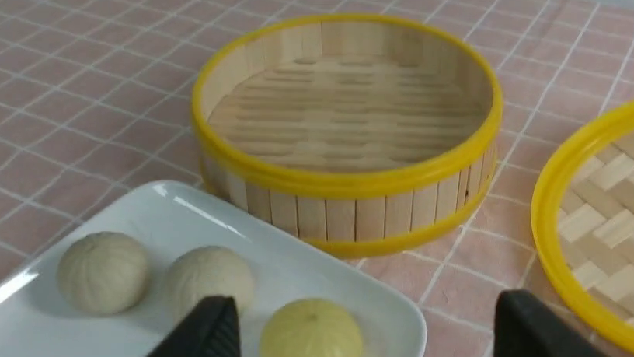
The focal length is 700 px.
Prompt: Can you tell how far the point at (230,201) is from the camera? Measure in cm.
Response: 47.1 centimetres

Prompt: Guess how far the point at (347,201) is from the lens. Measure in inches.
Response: 16.8 inches

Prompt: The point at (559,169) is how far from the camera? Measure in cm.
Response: 48.1 centimetres

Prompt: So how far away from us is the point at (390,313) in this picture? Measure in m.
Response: 0.404 metres

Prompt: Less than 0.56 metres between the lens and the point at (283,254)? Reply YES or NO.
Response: YES

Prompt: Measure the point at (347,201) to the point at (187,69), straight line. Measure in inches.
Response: 11.4 inches

